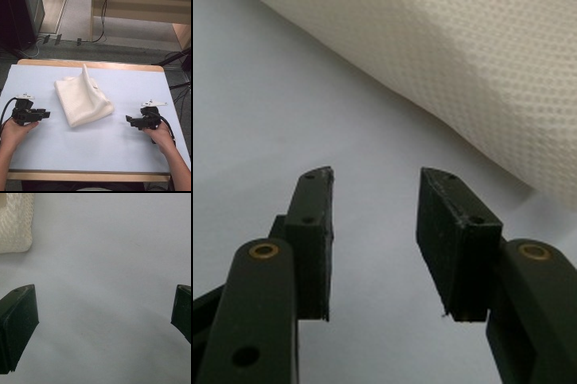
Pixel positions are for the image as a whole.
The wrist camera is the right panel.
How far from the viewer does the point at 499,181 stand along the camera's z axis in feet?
0.666

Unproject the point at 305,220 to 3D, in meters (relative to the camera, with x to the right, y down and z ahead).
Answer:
(-0.018, 0.006, 0.078)

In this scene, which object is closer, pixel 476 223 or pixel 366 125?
pixel 476 223

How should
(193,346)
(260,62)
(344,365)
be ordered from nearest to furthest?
(193,346), (344,365), (260,62)

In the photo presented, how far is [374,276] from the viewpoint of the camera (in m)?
0.153

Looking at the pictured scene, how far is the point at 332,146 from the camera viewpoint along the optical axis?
0.172 m

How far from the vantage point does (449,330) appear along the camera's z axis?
15.7 centimetres

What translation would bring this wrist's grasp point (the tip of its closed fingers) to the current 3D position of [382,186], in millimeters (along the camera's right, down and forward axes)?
(2, -9, 61)

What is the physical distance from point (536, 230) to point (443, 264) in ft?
0.419

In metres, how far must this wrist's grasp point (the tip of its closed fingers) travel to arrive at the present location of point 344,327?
0.057

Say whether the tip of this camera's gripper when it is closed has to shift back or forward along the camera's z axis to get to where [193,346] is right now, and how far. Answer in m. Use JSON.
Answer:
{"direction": "back", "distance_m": 0.054}

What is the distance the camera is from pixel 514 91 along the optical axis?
0.160m

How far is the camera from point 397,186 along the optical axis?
17.7cm

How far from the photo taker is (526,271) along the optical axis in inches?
2.80

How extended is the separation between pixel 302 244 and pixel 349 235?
8.2 centimetres

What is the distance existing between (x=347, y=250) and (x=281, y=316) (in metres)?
0.100

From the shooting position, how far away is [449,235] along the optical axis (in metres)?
0.085

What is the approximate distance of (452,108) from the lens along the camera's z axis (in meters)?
0.174

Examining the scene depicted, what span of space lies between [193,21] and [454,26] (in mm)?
130

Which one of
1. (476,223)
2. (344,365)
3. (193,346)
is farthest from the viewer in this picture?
(344,365)

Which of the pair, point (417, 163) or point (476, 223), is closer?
point (476, 223)

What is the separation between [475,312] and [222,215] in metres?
0.105

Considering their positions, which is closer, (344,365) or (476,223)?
(476,223)

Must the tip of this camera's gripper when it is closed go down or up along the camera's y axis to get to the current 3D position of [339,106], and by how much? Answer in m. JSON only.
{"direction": "up", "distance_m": 0.052}

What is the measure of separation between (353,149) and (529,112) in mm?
81

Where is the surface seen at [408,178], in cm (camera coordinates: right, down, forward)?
(1.1, -0.7, 18.2)

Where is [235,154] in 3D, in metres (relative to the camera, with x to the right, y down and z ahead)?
(-0.067, -0.017, 0.149)
